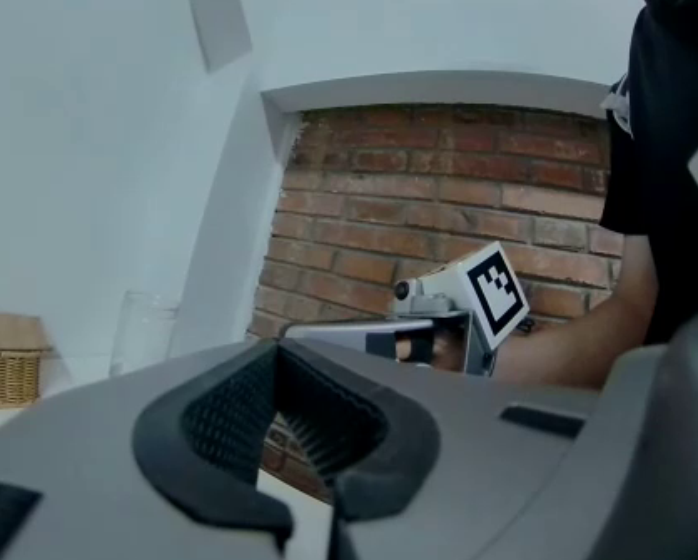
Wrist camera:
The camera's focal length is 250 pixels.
What is the depth value of the spot at pixel (470, 198)? Measure in inches.
18.7 in, roughly.
What is the depth value of the spot at pixel (466, 343)? Measure in inches.
6.9 in, roughly.
What is the depth value of the spot at pixel (194, 162)? Measure in inches.
15.8 in, roughly.
What is the depth value of the spot at pixel (383, 134)? Measure in inches.
20.3 in, roughly.
What is the depth value of the spot at pixel (399, 86)? Measure in inches.
15.9 in, roughly.
What is the depth value of the spot at pixel (127, 285)? Measure in inches.
15.4 in, roughly.
Report the depth value at the spot at pixel (500, 129). Measure in inches.
It's 18.0 in away.
